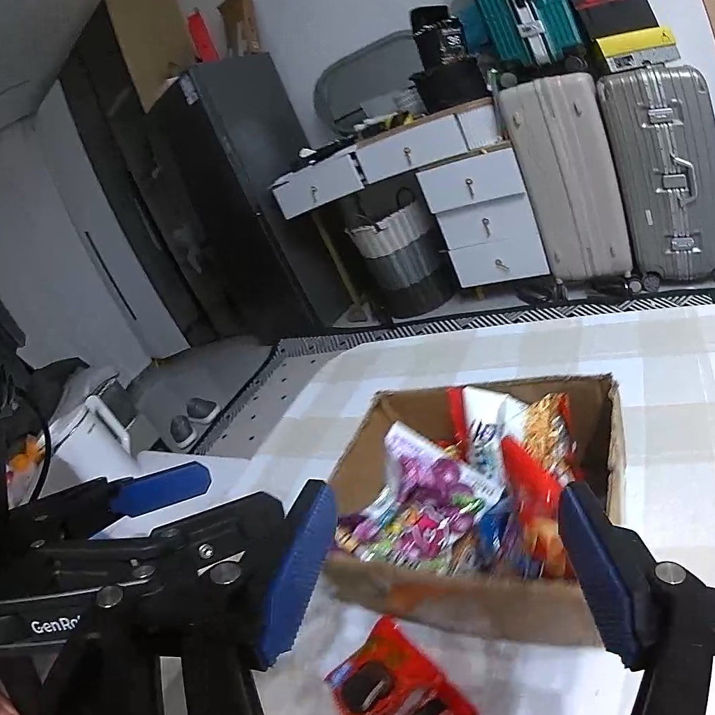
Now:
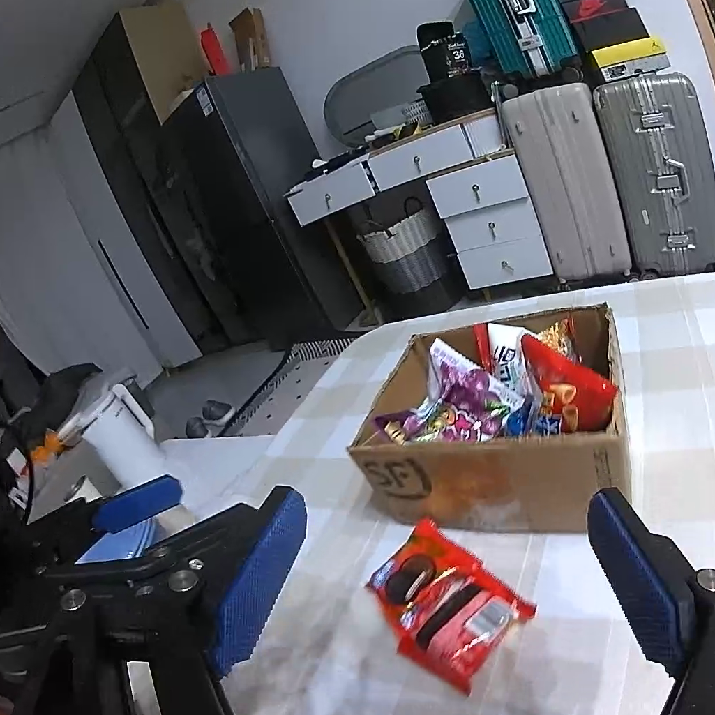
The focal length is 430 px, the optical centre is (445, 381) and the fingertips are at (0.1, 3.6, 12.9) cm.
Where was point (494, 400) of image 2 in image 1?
[465, 494]
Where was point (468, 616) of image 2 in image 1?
out of view
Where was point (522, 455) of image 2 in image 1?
[490, 591]
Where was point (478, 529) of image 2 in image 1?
[445, 628]
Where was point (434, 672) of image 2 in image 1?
out of view
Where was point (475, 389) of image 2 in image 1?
[442, 482]
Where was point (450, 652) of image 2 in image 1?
out of view
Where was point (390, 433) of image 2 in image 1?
[340, 537]
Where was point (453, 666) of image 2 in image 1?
out of view
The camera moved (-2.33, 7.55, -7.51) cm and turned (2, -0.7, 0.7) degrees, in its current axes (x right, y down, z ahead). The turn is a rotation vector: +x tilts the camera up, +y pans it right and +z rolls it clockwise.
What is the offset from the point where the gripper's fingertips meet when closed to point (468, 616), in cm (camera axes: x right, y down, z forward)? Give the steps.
Same point in image 1: out of view, so can't triangulate
Depth ≈ 27.9 cm
Right of the camera ≈ 1.7 cm
Down from the camera ≈ 17.1 cm
Offset = (right, down, depth) - fingertips = (1.7, 17.1, 27.9) - (0.1, 3.6, 12.9) = (1.6, 13.5, 15.0) cm
Between the fingers? no
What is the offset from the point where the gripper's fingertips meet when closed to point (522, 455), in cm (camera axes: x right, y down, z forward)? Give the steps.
Same point in image 1: (490, 591)
Lens distortion: too large to triangulate
Depth ≈ 29.0 cm
Right of the camera ≈ 5.3 cm
Down from the camera ≈ 5.1 cm
Offset = (right, down, depth) - fingertips = (5.3, 5.1, 29.0) - (0.1, 3.6, 12.9) = (5.2, 1.5, 16.1) cm
Between the fingers? no
